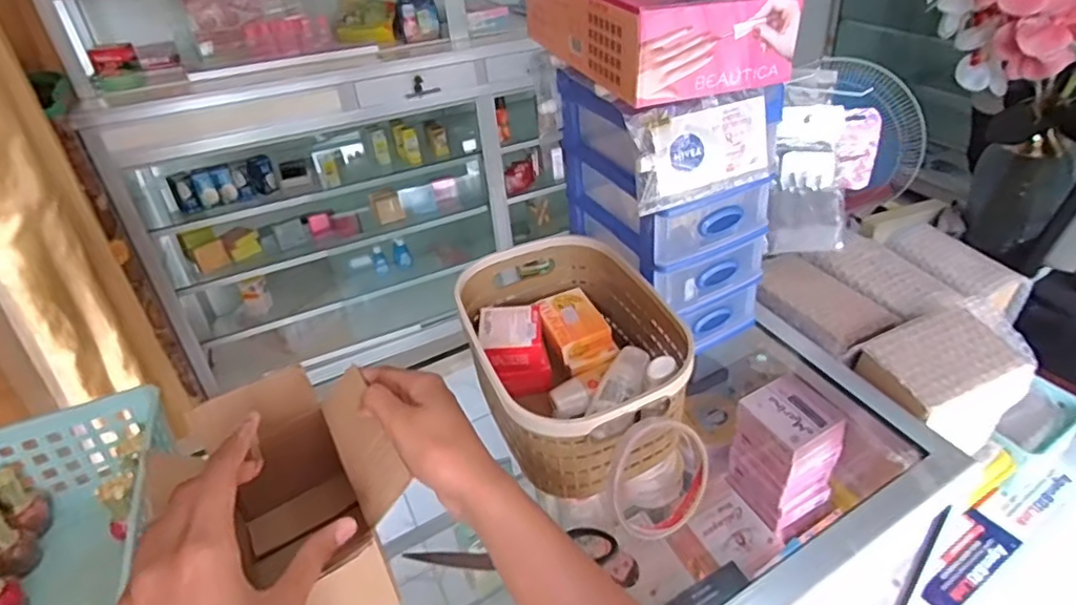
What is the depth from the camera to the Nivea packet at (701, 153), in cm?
49.6
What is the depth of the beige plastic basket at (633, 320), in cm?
54.4
